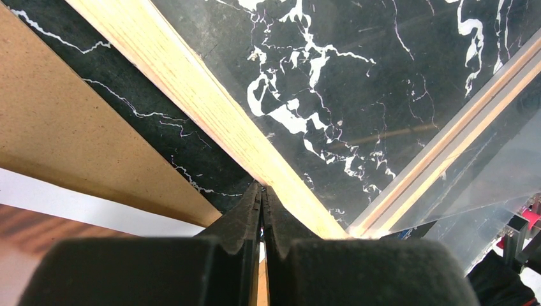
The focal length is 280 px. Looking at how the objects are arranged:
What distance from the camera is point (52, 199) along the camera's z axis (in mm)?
110

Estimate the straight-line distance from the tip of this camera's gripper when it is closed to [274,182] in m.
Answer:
0.010

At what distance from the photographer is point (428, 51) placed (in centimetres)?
19.6

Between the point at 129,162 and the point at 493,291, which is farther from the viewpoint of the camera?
the point at 493,291

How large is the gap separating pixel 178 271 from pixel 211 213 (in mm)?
130

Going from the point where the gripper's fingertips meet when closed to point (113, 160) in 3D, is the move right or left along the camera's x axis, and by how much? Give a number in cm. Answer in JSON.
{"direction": "left", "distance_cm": 6.2}

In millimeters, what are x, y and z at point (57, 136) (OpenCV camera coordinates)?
(-78, -7, 102)

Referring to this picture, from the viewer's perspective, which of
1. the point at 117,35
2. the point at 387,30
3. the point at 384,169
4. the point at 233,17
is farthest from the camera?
the point at 384,169

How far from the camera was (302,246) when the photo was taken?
33 millimetres

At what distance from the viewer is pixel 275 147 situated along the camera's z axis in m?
0.165

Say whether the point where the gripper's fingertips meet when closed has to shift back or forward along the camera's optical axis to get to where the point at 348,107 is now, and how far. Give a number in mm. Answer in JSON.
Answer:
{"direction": "forward", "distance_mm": 31}

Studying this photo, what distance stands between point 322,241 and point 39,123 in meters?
0.110

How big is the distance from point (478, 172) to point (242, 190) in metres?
0.355

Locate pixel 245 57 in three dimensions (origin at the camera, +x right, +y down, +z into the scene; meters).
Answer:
(-0.009, -0.046, 0.129)

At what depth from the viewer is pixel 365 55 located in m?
0.167

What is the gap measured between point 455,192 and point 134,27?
39.5cm

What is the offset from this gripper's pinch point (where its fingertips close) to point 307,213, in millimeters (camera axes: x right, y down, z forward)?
(30, 20, 33)

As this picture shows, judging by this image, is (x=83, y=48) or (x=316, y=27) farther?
(x=316, y=27)

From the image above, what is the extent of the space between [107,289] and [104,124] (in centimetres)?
9.5

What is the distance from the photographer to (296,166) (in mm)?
181

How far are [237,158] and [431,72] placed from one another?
0.565 feet

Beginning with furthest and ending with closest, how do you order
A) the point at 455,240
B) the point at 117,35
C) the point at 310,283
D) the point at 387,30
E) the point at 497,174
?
the point at 455,240, the point at 497,174, the point at 387,30, the point at 117,35, the point at 310,283

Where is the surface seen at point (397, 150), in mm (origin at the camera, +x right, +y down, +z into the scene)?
(113, -5, 235)

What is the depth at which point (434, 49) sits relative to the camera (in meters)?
0.199

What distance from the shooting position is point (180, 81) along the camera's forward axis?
111 millimetres

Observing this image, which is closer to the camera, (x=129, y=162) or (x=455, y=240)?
(x=129, y=162)

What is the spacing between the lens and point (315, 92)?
0.161 metres
